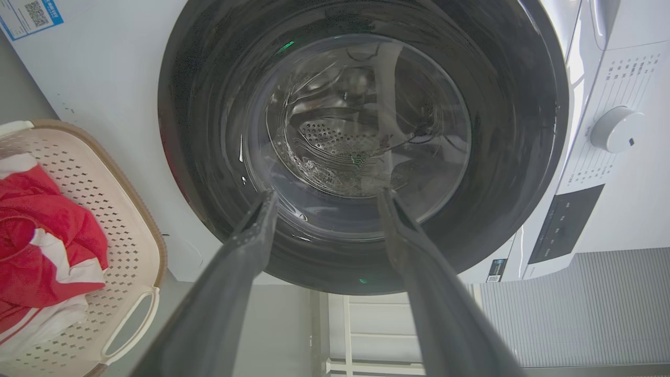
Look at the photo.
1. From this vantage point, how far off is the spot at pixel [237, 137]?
36.3 centimeters.
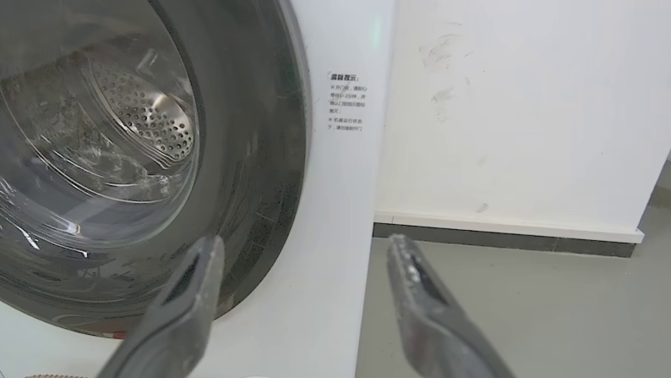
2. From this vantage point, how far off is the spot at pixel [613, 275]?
99.4 centimeters.
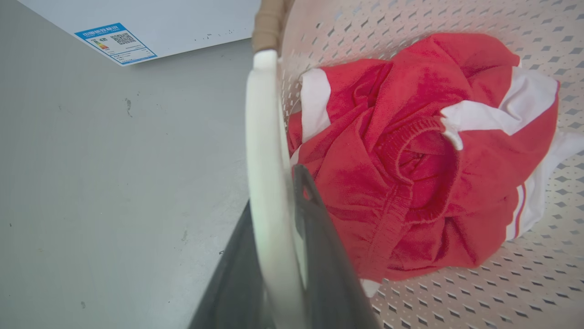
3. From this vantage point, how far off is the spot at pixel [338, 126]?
20.7 centimeters.
